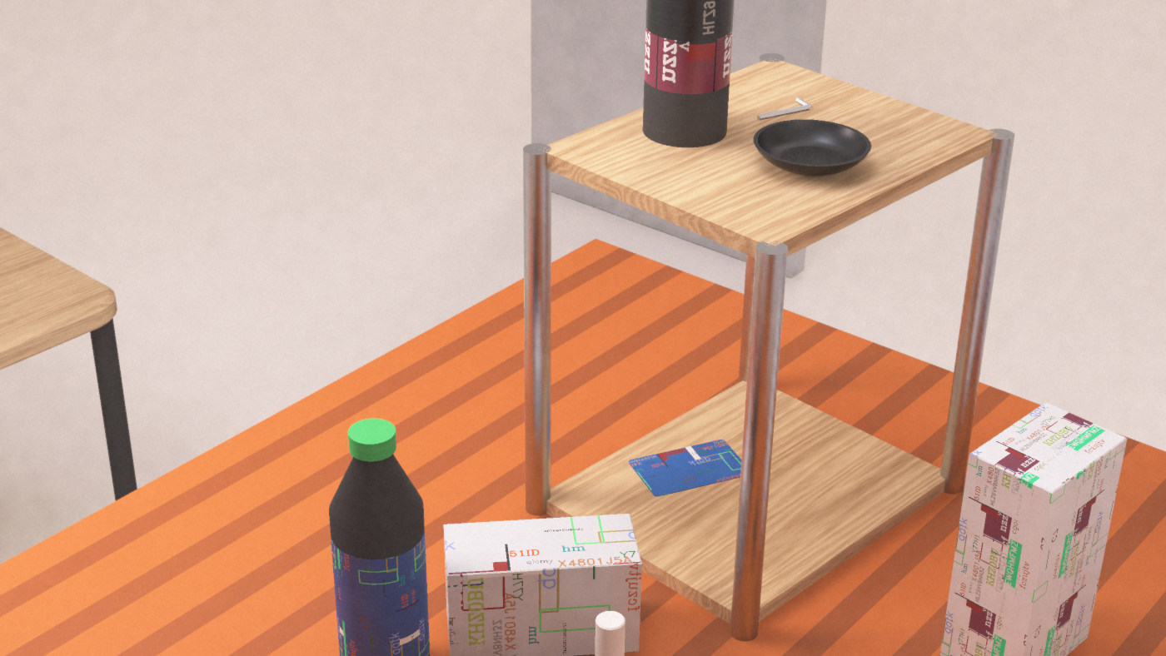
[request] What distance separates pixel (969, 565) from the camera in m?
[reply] 1.16 m
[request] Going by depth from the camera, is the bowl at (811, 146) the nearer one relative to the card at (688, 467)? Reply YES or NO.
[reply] YES
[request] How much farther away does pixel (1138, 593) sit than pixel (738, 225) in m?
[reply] 0.17 m
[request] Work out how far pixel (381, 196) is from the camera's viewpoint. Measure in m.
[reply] 3.32 m
